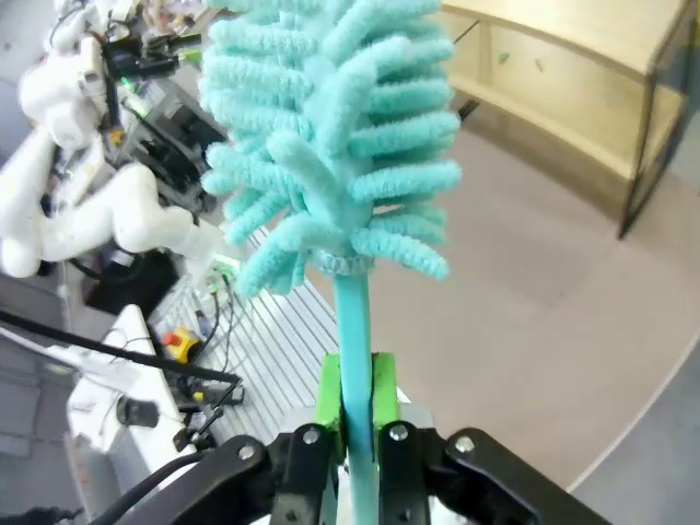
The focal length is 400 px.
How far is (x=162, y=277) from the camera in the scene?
2328mm

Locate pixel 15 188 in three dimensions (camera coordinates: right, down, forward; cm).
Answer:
(-73.8, -17.9, 63.6)

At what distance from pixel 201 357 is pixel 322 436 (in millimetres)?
1073

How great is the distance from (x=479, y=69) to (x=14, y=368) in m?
4.22

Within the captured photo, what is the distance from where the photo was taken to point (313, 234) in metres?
0.09

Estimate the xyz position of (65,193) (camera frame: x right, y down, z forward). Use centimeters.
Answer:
(-191.0, -51.4, 213.6)

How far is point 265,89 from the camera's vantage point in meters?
0.09

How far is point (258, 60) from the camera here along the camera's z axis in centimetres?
9.1

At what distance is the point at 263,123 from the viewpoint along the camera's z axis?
93mm

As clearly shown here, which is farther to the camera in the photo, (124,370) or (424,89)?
(124,370)

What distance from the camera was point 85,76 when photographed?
0.48 meters

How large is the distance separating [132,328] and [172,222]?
43.8 centimetres

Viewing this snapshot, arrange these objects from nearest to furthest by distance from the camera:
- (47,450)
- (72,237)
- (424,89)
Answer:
(424,89) < (72,237) < (47,450)

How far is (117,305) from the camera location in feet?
7.36

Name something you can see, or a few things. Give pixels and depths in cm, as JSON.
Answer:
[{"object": "teal fluffy duster", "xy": [329, 142], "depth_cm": 8.7}, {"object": "shelves", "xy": [569, 65], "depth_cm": 49.2}]

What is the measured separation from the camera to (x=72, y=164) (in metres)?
2.26

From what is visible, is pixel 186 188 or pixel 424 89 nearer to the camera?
pixel 424 89

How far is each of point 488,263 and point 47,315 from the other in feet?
13.74
